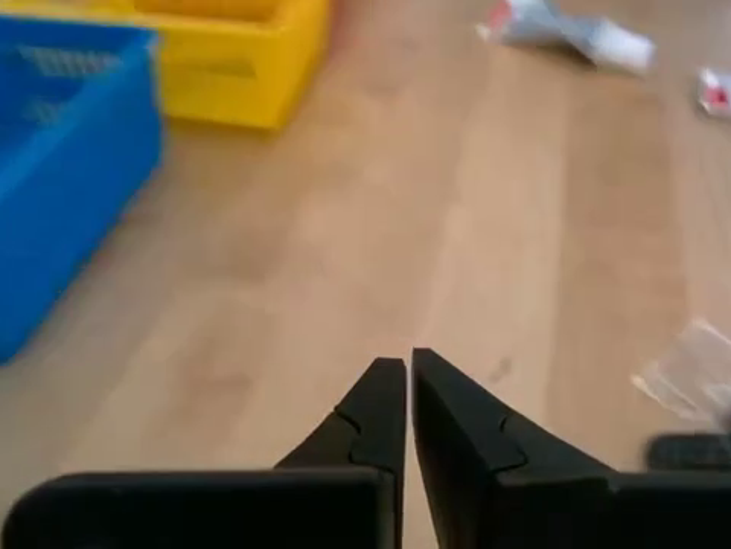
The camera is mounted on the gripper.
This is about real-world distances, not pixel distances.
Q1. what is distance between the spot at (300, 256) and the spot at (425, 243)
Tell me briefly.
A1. Around 5.1 cm, point to point.

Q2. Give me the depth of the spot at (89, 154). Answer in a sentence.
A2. The spot at (89, 154) sits about 18.1 cm away.

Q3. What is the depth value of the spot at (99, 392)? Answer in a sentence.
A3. I'd say 16.3 cm.

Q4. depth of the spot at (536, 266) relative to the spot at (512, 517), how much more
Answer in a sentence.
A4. My estimate is 14.1 cm.

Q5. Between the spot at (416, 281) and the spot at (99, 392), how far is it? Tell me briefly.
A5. Best guess: 11.9 cm.

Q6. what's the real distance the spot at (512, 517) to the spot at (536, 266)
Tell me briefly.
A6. 15.3 cm or so.

